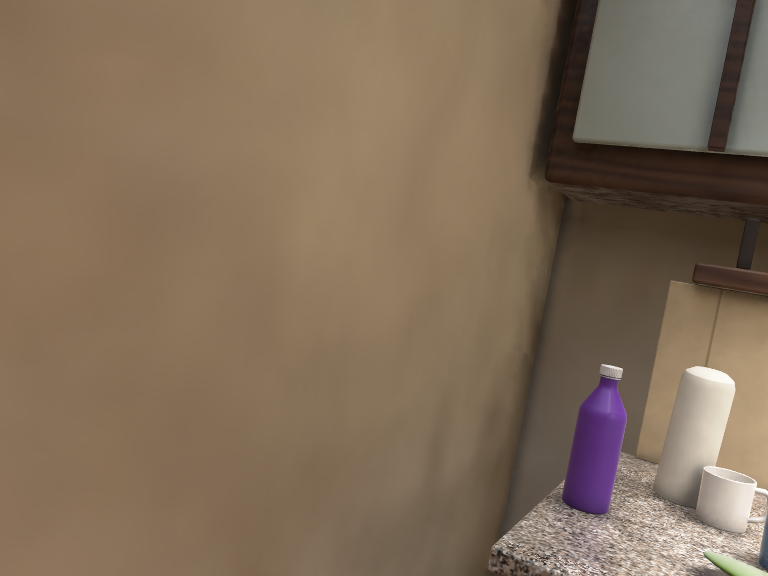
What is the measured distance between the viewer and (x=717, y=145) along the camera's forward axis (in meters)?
1.47

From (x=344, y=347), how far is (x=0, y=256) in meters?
0.61

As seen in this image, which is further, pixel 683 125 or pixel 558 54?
pixel 558 54

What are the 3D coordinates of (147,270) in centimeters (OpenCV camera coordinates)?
(-25.6, -1.9, 71.7)

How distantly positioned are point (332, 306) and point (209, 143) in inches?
14.62

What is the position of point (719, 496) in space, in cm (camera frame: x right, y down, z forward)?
(61.2, 38.0, 121.0)

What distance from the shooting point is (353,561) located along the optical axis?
1288 millimetres

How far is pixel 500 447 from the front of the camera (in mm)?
2040

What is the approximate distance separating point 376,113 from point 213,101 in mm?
365

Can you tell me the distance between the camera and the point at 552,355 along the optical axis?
7.125 feet

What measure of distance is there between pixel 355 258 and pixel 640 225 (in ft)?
4.25

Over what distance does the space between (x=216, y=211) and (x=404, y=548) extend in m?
1.02

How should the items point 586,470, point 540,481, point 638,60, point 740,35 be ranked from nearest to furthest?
point 586,470
point 740,35
point 638,60
point 540,481

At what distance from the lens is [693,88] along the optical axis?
60.17 inches

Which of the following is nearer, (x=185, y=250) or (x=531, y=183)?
(x=185, y=250)

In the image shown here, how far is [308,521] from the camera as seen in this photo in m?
1.11

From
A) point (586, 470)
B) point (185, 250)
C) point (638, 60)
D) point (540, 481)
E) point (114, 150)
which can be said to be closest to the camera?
point (114, 150)

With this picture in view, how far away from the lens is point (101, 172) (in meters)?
0.65

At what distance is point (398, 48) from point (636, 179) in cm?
81.2

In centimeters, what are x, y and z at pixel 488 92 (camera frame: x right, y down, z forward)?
(22.9, -42.8, 145.1)

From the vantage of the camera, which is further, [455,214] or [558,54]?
[558,54]

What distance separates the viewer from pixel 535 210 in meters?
1.91

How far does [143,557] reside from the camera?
2.592 feet
